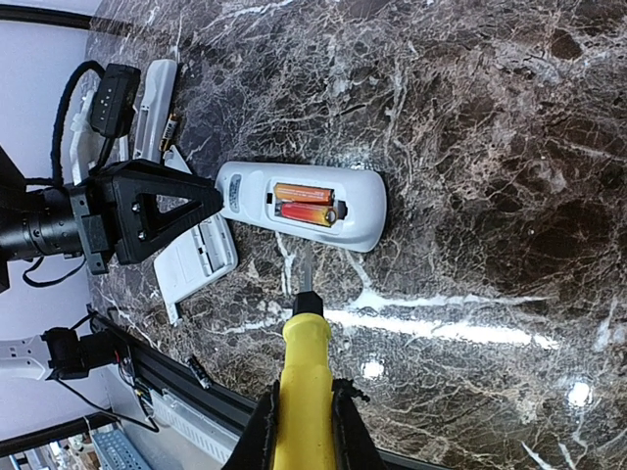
**Question:** Looking at this photo, is the point at (538,245) or the point at (297,41) farther from where the picture was taken?
**Answer:** point at (297,41)

**Question:** Looking at this photo, is the point at (245,86) or the point at (495,348) farther from where the picture was taken?
**Answer:** point at (245,86)

**Question:** Looking at this photo, is the point at (185,192) or the point at (67,70) farther from where the picture was taken?
**Answer:** point at (67,70)

**Question:** How much distance separates the camera from the point at (272,88) (centimeters)?
**Answer:** 23.0

**Question:** How far off is the point at (297,41) from the point at (245,86) (centimeters)?
**Answer:** 5.9

**Question:** What distance separates the point at (495,348) from the point at (272,88) (centimeters)?
**Answer:** 22.3

